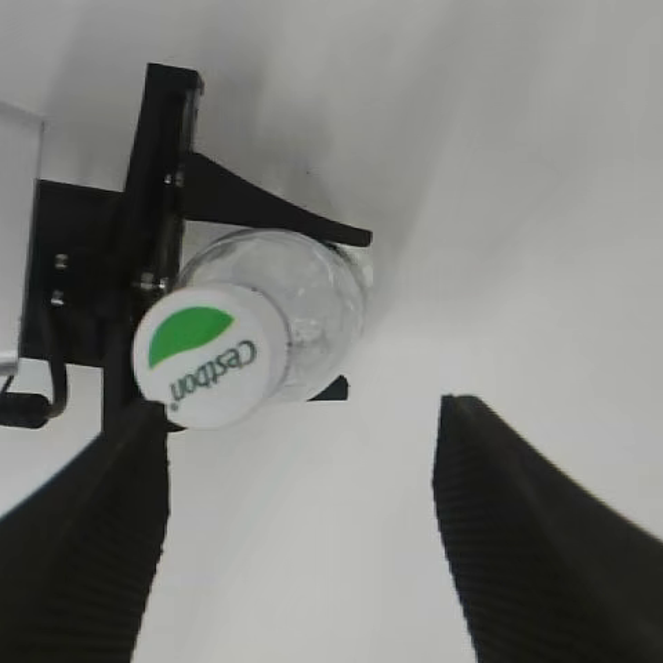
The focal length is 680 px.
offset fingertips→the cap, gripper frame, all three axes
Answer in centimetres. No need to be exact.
2 cm to the left, 1 cm up, 2 cm forward
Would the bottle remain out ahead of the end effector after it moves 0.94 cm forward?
Yes
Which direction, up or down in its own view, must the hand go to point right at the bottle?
Up
